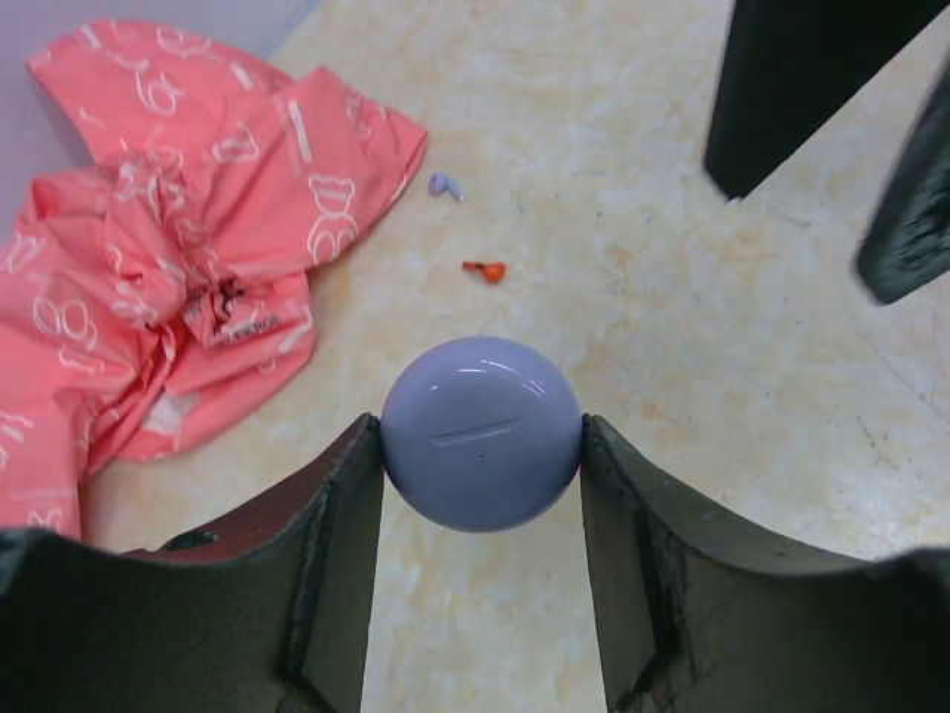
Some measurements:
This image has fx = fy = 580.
To fit around the lavender disc at 480,434, the fingers should spread 5 centimeters.
The estimated depth of the lavender disc at 480,434 from the camera is 13 centimeters.
